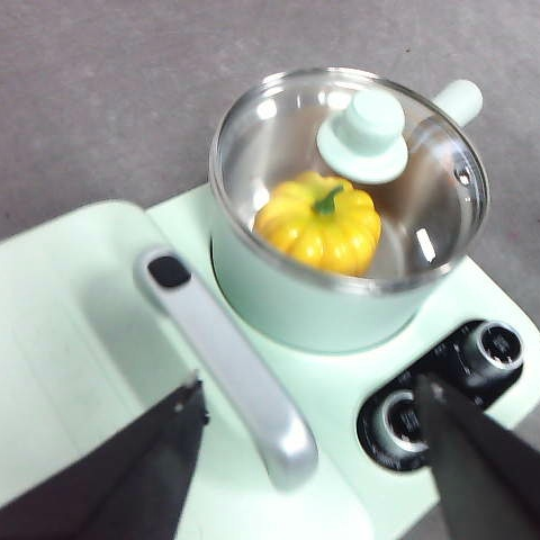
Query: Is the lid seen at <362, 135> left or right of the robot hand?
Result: right
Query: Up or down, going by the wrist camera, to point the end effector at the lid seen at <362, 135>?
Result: up
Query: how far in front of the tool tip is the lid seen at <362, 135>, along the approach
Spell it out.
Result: fifteen centimetres
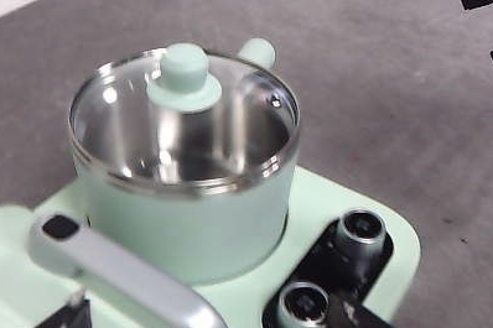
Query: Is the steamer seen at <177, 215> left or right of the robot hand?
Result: left
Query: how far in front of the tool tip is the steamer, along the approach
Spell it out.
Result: twenty centimetres
